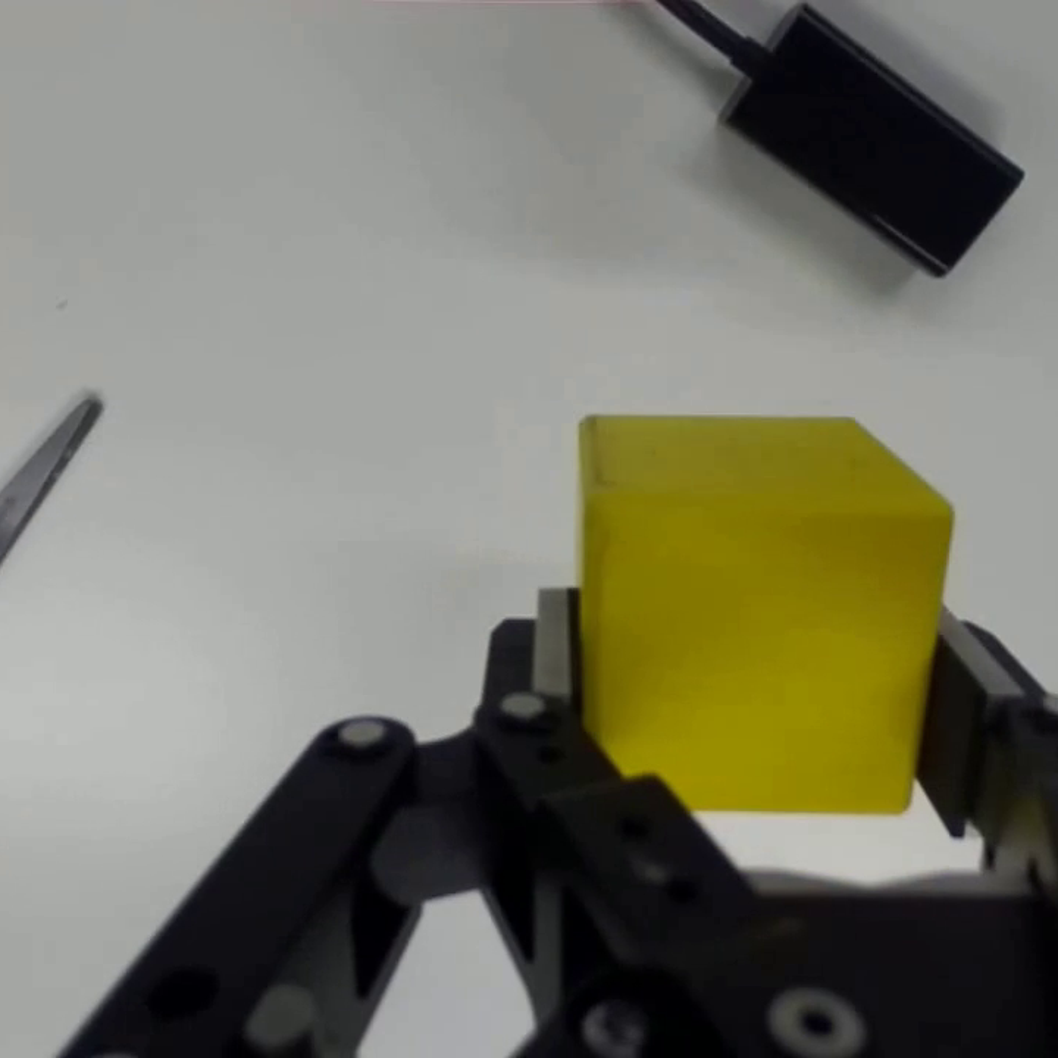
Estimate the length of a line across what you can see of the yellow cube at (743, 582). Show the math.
Actual span ≈ 6.6 cm
Edges: (714, 811), (765, 418)
Apparent span = sqrt((765 - 714)^2 + (811 - 418)^2) = 396 px
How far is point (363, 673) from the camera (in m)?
0.282
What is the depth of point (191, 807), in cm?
30.2
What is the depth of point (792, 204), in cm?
23.2
